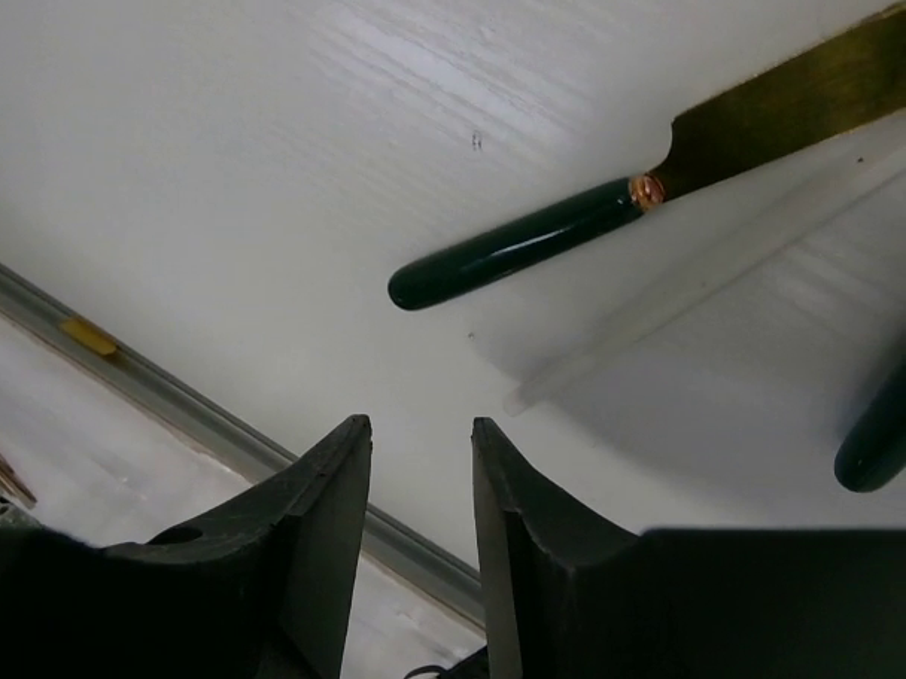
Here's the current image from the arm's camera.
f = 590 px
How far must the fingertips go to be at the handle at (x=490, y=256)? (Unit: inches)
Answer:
approx. 1.9 inches
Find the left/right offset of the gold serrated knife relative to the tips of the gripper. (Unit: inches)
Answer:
2.9 inches right
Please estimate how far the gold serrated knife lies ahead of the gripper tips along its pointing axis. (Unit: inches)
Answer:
approx. 0.7 inches
